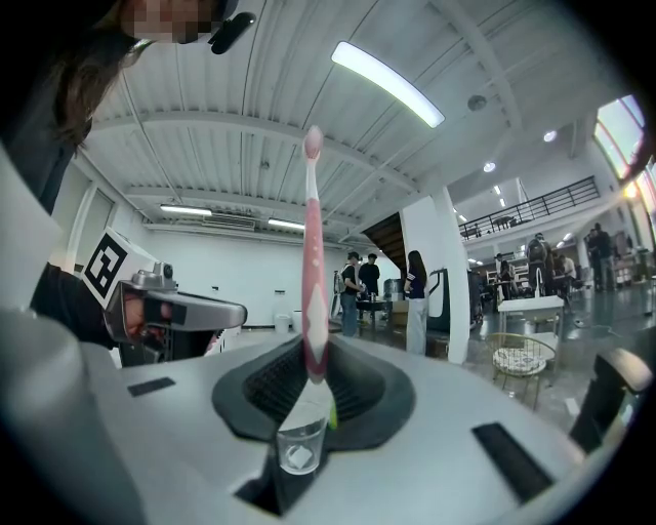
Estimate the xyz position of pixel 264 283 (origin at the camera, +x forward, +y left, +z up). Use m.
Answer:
(4.096, 1.551, -0.610)

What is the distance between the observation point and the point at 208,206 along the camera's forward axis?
2986 mm

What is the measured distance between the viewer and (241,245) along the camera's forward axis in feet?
12.990

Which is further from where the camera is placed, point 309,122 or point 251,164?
point 251,164

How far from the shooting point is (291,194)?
2816 mm

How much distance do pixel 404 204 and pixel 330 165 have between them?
156.5cm

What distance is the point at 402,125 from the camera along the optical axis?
1.345 meters

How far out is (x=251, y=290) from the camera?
12.866 feet

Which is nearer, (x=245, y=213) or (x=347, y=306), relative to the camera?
(x=347, y=306)

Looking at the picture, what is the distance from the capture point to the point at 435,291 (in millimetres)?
2264

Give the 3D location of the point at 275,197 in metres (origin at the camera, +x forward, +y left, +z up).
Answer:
(2.890, 0.919, 1.274)

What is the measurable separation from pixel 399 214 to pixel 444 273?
5.105 ft

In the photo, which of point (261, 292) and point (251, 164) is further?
point (261, 292)

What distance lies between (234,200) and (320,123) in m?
2.107

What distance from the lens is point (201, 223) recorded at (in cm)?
330.9

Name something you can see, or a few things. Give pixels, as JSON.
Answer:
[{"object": "toothbrush", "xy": [314, 277]}]

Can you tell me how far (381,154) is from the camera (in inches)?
72.18

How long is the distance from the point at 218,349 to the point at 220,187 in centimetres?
269.3
